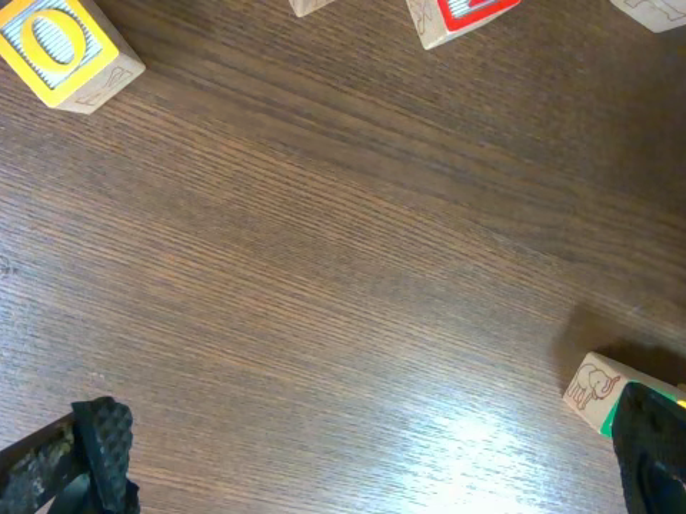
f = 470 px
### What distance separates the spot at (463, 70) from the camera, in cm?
About 20.1 centimeters.

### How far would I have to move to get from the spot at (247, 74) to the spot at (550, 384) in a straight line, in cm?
About 21.0 centimeters.

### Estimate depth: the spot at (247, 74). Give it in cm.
About 19.2 centimeters.

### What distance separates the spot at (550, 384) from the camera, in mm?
About 238 millimeters.

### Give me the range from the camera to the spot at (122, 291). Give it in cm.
About 20.5 centimeters.

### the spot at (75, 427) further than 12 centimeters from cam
No.

